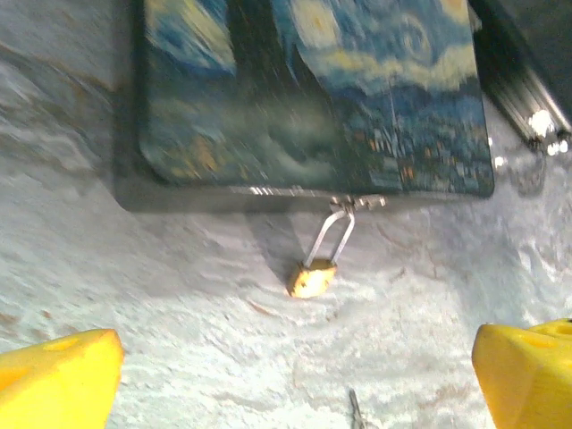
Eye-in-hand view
**Question:** How far off is the surface at column 109, row 185 from the surface at column 149, row 161, in centimeters? Round it. Say it as you would aloud.
**Answer:** nine centimetres

**Question:** How far off is the surface at column 36, row 164 from the surface at column 386, row 256, in centimeters? Round it. Say it as you would aloud.
**Answer:** twenty-six centimetres

**Question:** How far off is the surface at column 543, row 109 from the surface at column 404, row 43, in centimeters? Round it. Say it as you would aloud.
**Answer:** thirty centimetres

**Question:** distance camera the surface at column 522, row 79
In centimeters, please. Round it. Say it as you would aloud.
**Answer:** thirty-nine centimetres

